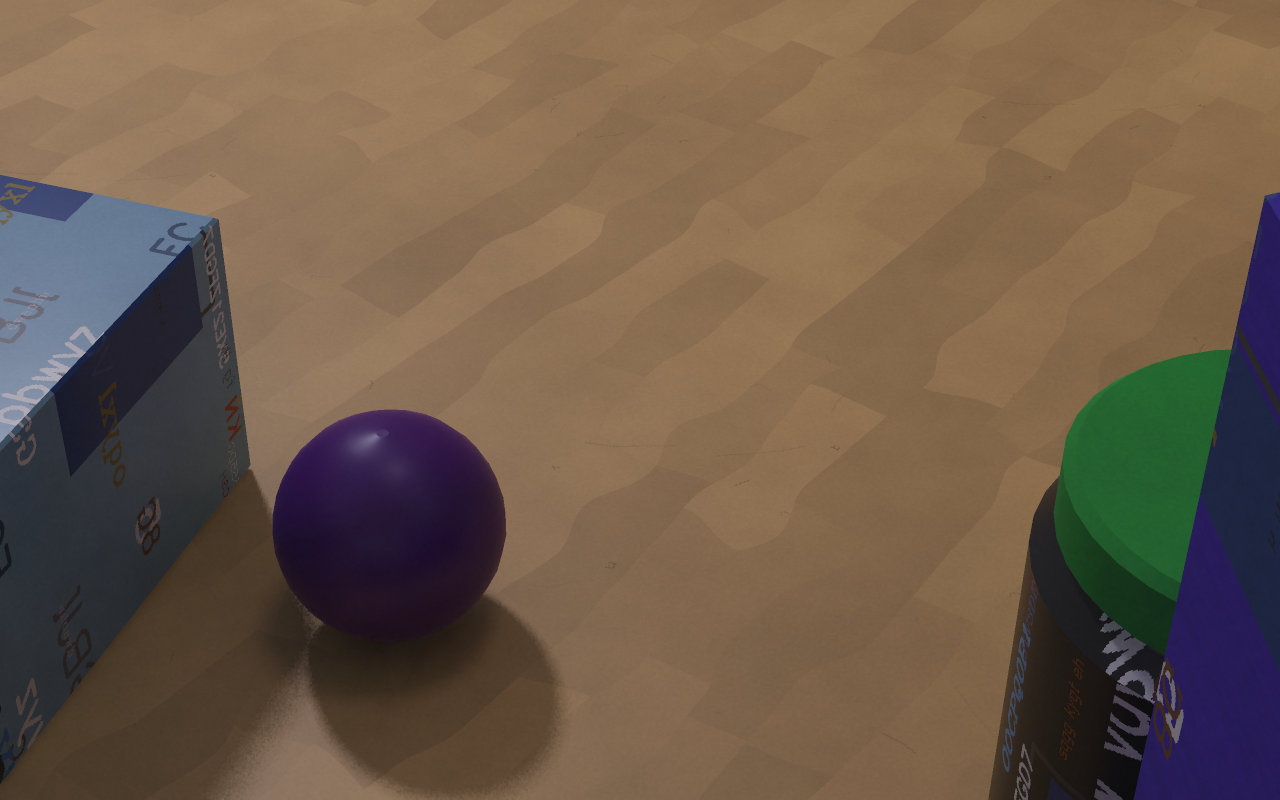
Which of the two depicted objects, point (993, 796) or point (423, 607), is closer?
point (993, 796)

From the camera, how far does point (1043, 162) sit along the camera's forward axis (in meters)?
0.62

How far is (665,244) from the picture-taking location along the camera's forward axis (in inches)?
22.79

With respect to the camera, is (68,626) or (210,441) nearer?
(68,626)

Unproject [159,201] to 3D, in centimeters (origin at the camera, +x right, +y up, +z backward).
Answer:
(-13.4, 5.6, -59.4)

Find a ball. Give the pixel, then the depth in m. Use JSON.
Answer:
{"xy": [389, 525], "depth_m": 0.422}

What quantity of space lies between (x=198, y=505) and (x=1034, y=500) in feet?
0.63

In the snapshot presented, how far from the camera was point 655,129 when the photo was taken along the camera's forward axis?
2.063ft

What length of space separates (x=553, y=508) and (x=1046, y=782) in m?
0.16

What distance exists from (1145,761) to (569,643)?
22.1cm

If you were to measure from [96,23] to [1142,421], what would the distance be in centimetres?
43.5

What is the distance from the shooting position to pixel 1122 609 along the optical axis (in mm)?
329

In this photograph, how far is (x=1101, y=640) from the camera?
335 mm

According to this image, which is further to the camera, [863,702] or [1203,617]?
[863,702]

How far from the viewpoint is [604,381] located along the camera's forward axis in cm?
52.8

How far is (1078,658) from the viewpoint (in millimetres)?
338

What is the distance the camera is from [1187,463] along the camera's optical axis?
1.125 feet

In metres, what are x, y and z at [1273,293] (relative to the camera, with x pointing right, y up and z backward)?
(0.059, 0.010, -0.199)
